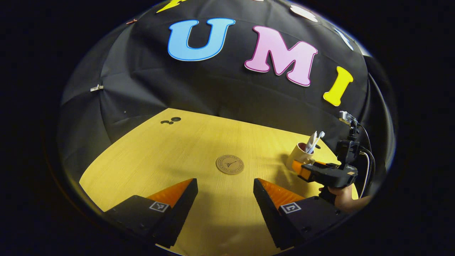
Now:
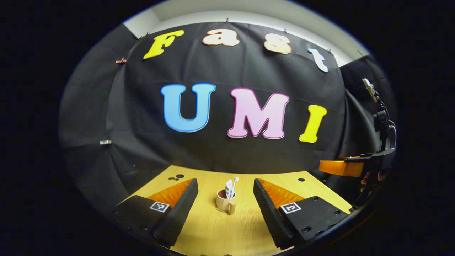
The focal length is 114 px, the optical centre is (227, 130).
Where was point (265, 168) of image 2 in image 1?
[279, 121]
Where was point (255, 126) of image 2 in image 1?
[279, 64]
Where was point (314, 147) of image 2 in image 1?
[335, 113]
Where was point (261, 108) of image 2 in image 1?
[288, 48]
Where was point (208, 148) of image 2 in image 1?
[217, 85]
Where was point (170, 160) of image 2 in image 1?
[168, 102]
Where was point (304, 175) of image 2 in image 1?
[319, 143]
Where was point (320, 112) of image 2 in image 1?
[347, 77]
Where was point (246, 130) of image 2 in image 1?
[268, 65]
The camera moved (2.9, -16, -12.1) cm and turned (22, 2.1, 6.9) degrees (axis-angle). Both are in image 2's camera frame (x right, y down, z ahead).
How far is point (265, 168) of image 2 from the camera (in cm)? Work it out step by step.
In image 1: (279, 121)
Lens distortion: too large to triangulate
Depth by eye ~ 72.3 cm
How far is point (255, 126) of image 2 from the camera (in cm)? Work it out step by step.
In image 1: (279, 64)
Lens distortion: too large to triangulate
Depth by eye ~ 64.2 cm
